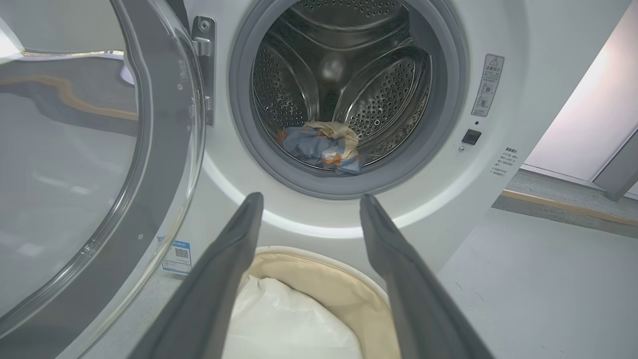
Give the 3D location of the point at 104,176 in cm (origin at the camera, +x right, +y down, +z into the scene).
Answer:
(-21.2, 0.3, 24.0)

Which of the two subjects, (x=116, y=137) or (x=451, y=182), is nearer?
(x=116, y=137)

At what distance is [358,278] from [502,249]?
0.83 meters

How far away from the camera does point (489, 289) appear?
770 mm

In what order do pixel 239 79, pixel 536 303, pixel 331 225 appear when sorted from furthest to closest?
pixel 536 303 > pixel 331 225 > pixel 239 79

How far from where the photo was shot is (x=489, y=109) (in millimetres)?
357

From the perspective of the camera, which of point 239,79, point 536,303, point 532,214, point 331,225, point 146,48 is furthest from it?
point 532,214

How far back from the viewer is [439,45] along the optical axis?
32.2 centimetres

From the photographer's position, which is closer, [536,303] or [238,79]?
[238,79]

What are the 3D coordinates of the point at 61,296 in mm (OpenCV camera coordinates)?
(-254, 124, 230)

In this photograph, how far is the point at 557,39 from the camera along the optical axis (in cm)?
29.5

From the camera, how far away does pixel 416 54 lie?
65.8 centimetres

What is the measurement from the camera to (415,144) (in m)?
0.41

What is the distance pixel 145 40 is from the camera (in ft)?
0.73

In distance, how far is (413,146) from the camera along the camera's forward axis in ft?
1.36

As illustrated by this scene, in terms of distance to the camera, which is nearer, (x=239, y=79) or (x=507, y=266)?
(x=239, y=79)

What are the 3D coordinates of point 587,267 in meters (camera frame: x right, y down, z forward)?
(1.151, 0.399, 0.969)

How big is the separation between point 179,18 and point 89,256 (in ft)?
0.88

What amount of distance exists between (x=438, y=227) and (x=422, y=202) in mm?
60

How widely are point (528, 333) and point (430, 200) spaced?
605 mm

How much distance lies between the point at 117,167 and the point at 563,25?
0.55 meters

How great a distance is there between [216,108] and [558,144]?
1905 millimetres

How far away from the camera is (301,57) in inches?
26.26
